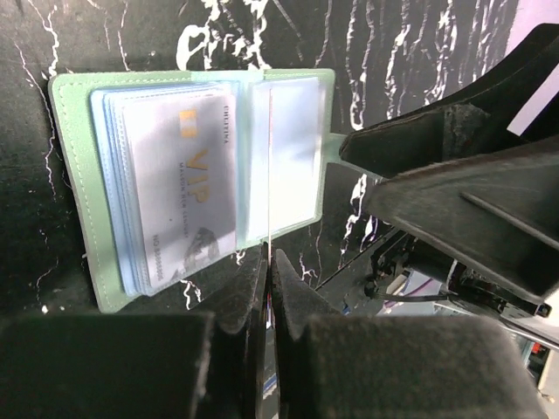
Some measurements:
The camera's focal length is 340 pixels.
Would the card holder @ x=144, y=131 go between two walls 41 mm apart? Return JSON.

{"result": false}

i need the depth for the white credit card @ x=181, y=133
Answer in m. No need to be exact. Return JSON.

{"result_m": 0.15}

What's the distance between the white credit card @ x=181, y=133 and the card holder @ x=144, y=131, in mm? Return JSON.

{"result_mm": 17}

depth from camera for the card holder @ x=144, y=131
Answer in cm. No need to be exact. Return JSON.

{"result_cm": 13}

